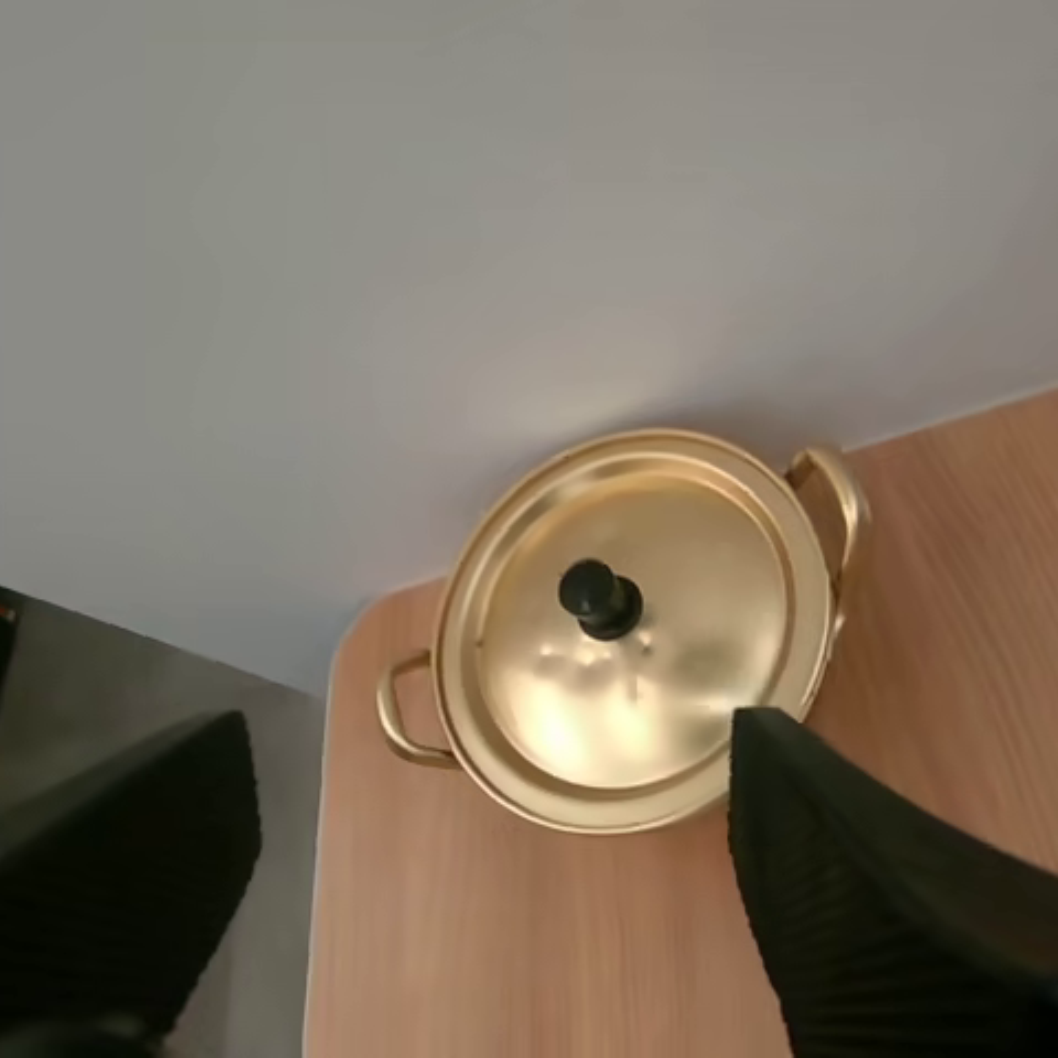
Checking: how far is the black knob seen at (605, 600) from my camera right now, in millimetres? Measured from the camera, the black knob seen at (605, 600) is 321mm away.
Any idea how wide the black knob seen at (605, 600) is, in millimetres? The real-world width of the black knob seen at (605, 600) is close to 24mm.
